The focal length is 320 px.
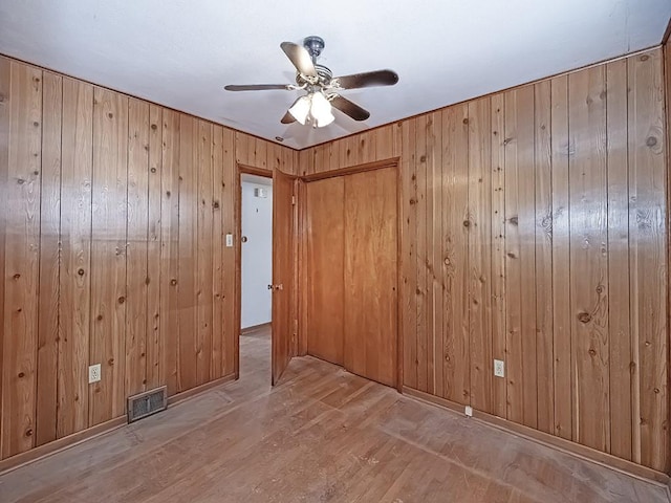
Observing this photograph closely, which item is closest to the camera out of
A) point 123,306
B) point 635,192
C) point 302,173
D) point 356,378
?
point 635,192

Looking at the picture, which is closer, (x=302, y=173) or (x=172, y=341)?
(x=172, y=341)

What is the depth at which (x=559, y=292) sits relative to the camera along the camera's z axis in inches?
83.7

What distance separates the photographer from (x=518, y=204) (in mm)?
2283

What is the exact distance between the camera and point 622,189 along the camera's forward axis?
75.2 inches

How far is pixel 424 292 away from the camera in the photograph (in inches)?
109

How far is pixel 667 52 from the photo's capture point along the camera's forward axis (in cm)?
177

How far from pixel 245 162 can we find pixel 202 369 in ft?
6.73

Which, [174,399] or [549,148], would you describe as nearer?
[549,148]

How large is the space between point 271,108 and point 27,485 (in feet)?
9.52

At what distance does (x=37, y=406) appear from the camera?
2010 mm

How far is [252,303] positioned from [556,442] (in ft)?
13.3

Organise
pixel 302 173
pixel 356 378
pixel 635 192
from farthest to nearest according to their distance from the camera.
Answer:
pixel 302 173, pixel 356 378, pixel 635 192

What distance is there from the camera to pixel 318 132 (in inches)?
128

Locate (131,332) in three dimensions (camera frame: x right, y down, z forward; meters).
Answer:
(-1.58, 0.63, 2.45)

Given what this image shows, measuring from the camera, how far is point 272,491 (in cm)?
174

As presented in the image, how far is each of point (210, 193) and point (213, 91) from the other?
3.03ft

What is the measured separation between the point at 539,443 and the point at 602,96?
7.53ft

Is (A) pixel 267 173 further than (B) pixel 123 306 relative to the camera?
Yes

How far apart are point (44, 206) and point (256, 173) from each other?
1.79 metres

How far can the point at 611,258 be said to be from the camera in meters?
1.94

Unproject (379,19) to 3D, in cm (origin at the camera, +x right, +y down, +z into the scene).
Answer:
(22, -116, 158)

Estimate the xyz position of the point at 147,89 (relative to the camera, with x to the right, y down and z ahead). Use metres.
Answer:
(-1.39, -1.19, 2.33)
